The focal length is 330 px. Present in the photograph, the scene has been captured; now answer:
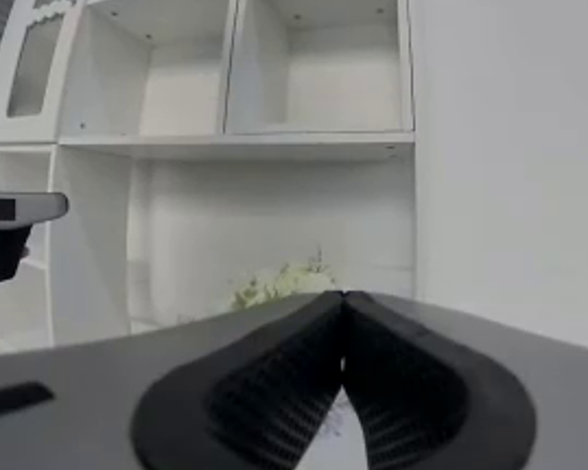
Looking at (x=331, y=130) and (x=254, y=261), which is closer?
(x=331, y=130)

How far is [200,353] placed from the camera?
0.084m

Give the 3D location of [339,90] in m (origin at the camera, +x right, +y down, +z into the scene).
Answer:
(0.093, -0.303, 0.646)

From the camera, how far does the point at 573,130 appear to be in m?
0.498

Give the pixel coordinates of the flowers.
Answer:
[283,289]

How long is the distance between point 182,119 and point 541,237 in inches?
33.51

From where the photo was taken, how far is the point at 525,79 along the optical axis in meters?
0.512

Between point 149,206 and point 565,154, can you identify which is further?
point 149,206

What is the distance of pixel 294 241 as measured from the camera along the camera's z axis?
744 millimetres

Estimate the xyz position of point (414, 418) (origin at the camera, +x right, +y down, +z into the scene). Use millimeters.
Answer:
(30, 51, 85)

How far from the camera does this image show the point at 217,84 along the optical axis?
2.414ft

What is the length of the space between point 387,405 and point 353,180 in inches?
24.48

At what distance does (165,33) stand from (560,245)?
40.25 inches

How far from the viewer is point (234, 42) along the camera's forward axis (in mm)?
467

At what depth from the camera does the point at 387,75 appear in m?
0.611

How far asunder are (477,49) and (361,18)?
0.259 metres

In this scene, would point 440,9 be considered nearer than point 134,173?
Yes

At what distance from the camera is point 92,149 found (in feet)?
2.171
